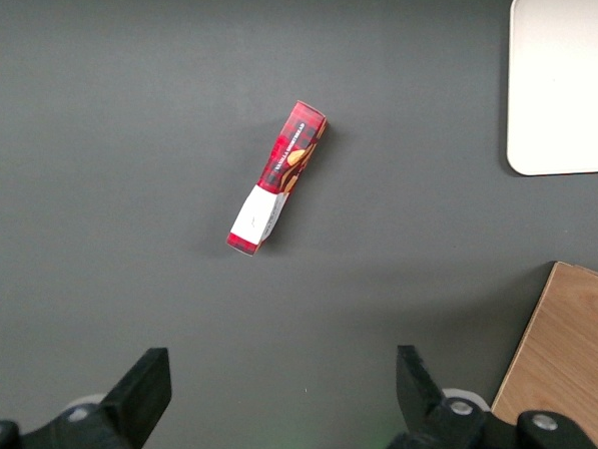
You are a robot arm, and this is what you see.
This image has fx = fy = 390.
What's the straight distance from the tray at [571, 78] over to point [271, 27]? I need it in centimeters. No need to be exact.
44 centimetres.
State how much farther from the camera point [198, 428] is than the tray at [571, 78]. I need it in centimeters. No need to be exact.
12 centimetres.
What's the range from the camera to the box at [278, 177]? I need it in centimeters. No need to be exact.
53 centimetres.
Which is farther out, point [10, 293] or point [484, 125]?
Point [10, 293].
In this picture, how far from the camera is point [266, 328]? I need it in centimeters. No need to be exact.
64 centimetres.
